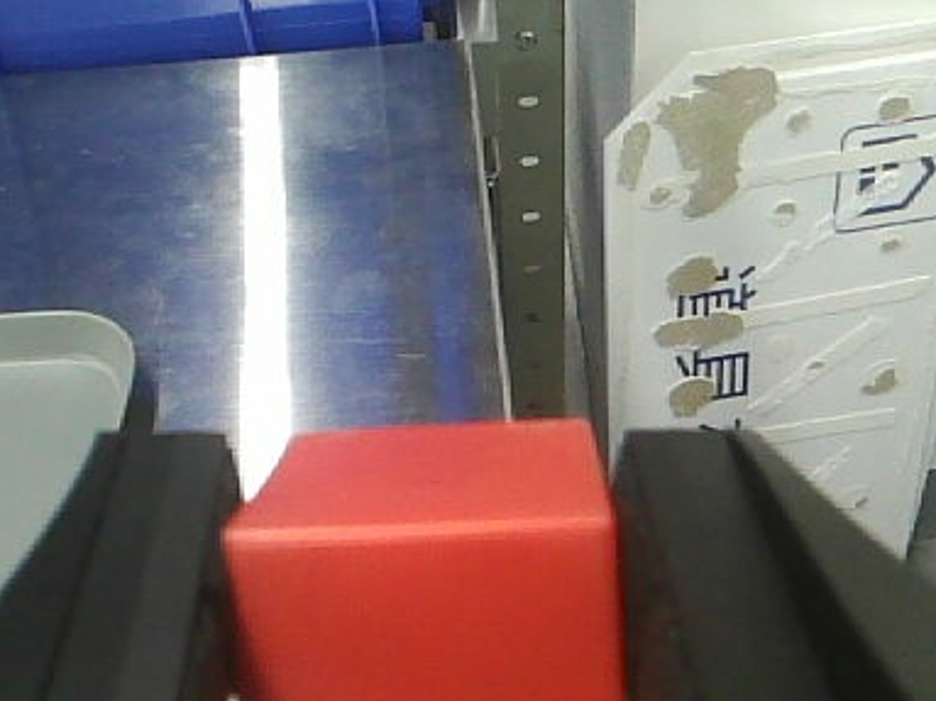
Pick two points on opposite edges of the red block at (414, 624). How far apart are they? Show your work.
Actual size ≈ 3.1 cm
Endpoints: (240, 635), (621, 612)
Apparent size = √((621 - 240)² + (635 - 612)²) = 382 px
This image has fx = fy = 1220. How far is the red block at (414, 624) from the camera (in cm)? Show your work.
Distance from the camera = focal length × actual size / apparent size = 1220 × 3.1 / 382 = 9.9 cm
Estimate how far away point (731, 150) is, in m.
0.88
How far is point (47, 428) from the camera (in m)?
0.40
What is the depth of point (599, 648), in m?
0.10
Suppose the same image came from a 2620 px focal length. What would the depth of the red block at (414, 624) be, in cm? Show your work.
Distance from the camera = focal length × actual size / apparent size = 2620 × 3.1 / 382 = 21.3 cm
